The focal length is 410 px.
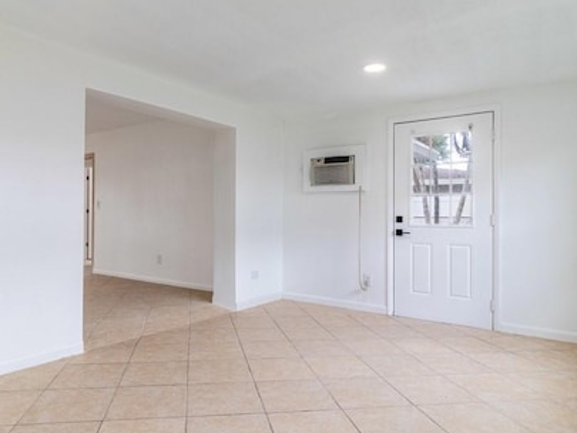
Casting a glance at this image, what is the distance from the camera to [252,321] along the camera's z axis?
13.2ft

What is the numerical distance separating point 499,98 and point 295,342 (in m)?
2.84

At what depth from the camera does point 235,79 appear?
355cm

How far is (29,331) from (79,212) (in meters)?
0.87

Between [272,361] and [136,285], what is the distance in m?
3.43

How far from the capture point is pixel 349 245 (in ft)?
15.4

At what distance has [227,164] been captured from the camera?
454cm

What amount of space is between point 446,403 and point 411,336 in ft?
4.28

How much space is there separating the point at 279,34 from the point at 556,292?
10.2 ft

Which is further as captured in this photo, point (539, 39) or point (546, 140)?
point (546, 140)

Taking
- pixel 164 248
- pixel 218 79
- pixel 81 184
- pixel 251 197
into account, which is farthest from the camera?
pixel 164 248

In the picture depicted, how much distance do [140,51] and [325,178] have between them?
101 inches

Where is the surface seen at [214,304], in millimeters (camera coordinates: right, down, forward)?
(-872, 1014, 4674)

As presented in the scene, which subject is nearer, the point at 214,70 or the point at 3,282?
the point at 3,282

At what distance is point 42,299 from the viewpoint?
2.61 meters

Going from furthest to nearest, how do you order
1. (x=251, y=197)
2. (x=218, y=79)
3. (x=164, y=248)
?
(x=164, y=248) → (x=251, y=197) → (x=218, y=79)

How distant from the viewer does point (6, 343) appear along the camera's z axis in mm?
2423

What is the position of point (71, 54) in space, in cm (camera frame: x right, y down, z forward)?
(-155, -115, 278)

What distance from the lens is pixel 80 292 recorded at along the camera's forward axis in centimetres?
286

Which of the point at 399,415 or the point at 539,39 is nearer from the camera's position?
the point at 399,415

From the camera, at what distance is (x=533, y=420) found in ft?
7.37

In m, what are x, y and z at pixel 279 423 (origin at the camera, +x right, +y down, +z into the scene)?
(-0.05, 1.04, 2.06)

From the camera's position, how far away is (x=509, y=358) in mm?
3232
